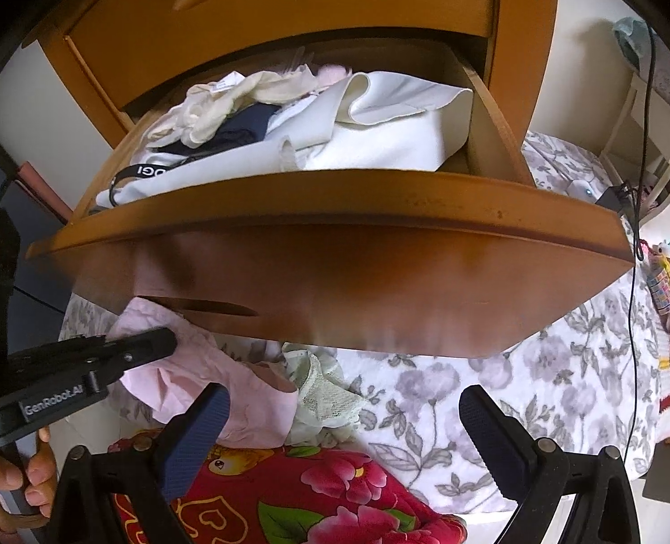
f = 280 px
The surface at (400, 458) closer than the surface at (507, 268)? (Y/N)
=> N
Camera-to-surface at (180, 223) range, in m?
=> The surface at (180, 223) sits about 0.070 m away.
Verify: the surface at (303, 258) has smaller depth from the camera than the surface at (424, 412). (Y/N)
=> Y
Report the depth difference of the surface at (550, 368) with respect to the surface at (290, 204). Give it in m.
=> The gap is 0.180 m.
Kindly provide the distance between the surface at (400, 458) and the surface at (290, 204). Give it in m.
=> Roughly 0.282 m in a straight line.
